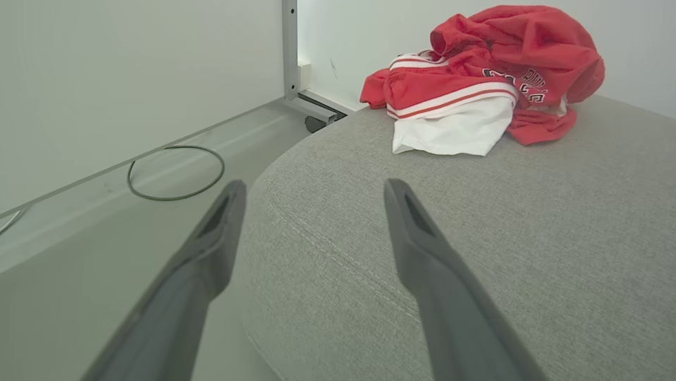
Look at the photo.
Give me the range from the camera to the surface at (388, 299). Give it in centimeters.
26.0 centimeters.
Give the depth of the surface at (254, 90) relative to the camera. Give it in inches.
38.7 inches.
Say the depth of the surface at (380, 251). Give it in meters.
0.279 meters.
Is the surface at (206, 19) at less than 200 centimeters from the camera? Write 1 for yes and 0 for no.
1
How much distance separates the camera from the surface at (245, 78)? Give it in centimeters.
93.8 centimeters.
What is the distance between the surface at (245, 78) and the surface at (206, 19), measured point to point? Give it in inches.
7.8 inches.
